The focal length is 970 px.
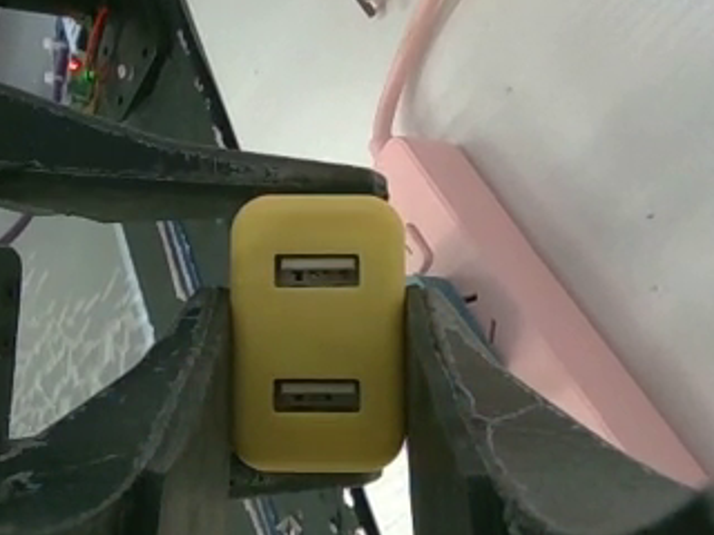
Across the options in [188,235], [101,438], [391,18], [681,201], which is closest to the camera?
[101,438]

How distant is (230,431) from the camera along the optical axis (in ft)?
0.44

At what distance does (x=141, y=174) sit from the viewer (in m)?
0.15

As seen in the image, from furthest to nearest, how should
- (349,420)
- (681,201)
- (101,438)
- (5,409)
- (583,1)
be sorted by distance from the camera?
(583,1), (681,201), (5,409), (349,420), (101,438)

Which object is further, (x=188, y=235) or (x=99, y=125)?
(x=188, y=235)

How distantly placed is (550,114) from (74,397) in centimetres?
42.4

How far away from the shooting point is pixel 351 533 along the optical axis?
15.64 inches

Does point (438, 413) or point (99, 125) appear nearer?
point (438, 413)

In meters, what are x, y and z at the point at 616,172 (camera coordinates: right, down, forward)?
(0.078, -0.029, 0.291)

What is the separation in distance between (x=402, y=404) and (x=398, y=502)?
246mm

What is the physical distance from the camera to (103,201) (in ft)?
0.53

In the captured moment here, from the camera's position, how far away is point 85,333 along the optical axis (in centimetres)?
61.5

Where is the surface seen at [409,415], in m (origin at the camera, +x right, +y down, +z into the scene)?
(0.007, 0.021, 0.138)

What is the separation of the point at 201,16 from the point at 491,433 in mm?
443

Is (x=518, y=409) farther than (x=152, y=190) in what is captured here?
No

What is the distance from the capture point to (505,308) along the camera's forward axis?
0.29m

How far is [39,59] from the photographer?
68.1 cm

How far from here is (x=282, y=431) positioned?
0.449ft

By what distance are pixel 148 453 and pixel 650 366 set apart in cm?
22.4

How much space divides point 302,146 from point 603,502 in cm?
36.1

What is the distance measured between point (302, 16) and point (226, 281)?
5.38 inches

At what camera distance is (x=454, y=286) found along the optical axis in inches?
12.10

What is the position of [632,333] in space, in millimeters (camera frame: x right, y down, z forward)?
(81, 19, 289)
